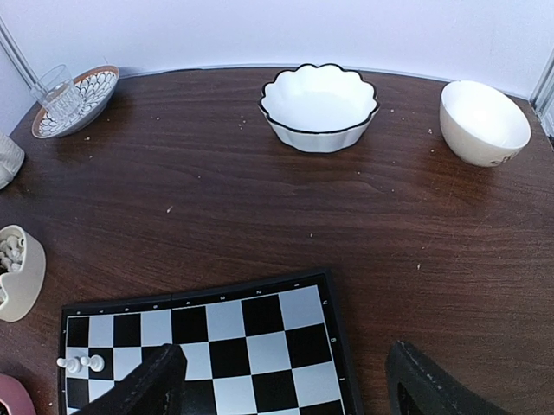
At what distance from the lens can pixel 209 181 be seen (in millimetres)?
330

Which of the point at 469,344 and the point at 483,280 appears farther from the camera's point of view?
the point at 483,280

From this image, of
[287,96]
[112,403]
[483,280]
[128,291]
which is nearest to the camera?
[112,403]

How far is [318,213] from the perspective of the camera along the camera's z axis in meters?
0.292

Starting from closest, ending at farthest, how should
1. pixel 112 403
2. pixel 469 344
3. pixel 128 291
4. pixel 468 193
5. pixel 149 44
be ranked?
1. pixel 112 403
2. pixel 469 344
3. pixel 128 291
4. pixel 468 193
5. pixel 149 44

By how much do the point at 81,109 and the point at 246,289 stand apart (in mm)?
484

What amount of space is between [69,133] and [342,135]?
46.0cm

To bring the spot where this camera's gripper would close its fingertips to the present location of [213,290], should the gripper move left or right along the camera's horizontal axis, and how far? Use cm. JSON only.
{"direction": "left", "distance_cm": 6.1}

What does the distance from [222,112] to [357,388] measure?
1.208 feet

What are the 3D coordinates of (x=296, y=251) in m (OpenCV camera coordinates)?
(0.014, 0.042, 0.272)

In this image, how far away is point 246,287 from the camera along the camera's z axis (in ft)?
0.795

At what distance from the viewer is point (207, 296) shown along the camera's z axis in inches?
9.42

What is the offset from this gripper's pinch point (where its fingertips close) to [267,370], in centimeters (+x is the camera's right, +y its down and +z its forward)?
(-1.2, 7.2, 10.9)

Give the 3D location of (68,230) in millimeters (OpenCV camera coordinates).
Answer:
(-278, 32, 314)

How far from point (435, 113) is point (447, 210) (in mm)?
162

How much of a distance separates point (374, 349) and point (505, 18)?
0.498m

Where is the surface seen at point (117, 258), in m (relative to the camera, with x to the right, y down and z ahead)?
(-0.181, 0.058, 0.286)

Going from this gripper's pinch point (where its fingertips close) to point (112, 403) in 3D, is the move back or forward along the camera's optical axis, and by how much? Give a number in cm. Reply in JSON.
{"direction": "back", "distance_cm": 3.9}

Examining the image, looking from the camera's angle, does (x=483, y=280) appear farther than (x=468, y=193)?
No

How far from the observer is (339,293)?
0.805 feet

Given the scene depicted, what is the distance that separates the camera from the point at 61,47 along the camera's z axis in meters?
0.482

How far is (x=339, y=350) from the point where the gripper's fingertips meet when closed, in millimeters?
133

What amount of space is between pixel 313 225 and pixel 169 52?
0.449 m

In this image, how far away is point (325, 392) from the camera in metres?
0.187

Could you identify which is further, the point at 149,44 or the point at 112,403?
the point at 149,44

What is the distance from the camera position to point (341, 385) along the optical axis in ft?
0.620

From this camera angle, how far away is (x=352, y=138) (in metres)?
0.317
